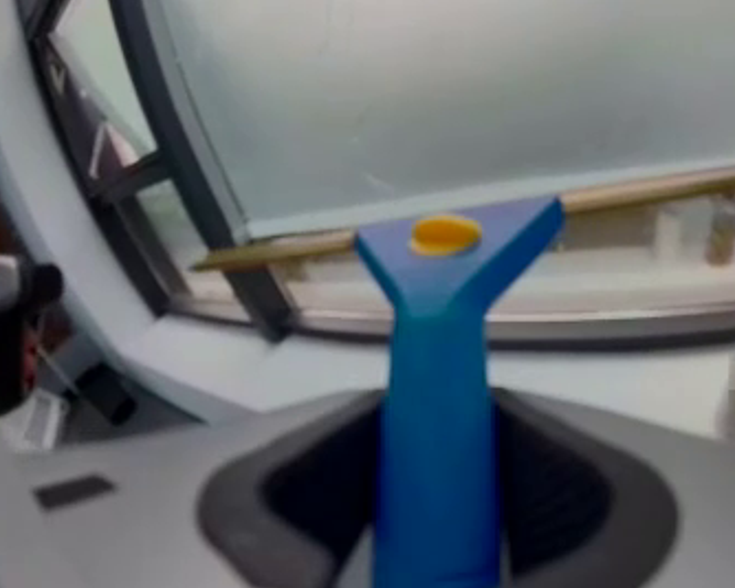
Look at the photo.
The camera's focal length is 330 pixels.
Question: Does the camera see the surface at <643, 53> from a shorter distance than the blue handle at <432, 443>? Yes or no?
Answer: no

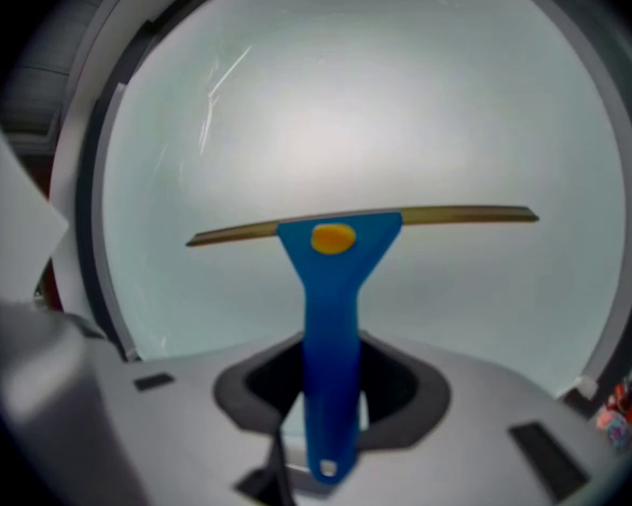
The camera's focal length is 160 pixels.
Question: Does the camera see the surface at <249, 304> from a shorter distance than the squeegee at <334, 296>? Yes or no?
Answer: no

